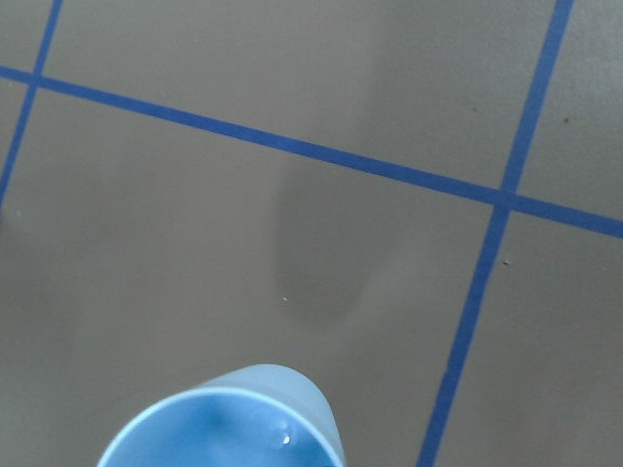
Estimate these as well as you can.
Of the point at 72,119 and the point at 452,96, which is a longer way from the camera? The point at 72,119 is the more distant one.
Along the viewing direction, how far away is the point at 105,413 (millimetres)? I'd say 380 mm.
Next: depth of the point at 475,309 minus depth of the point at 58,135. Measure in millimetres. Something like -98 mm.
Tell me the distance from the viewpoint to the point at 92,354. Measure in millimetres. Around 387 mm.
